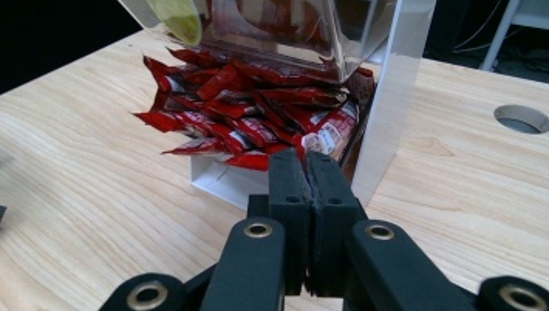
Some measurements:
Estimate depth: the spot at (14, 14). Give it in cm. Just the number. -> 86.6
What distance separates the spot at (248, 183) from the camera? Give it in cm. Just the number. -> 28.4
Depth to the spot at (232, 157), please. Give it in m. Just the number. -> 0.178
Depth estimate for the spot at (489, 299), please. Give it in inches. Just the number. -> 2.2
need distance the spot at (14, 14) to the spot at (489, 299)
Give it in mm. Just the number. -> 1141
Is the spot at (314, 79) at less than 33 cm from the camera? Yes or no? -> yes
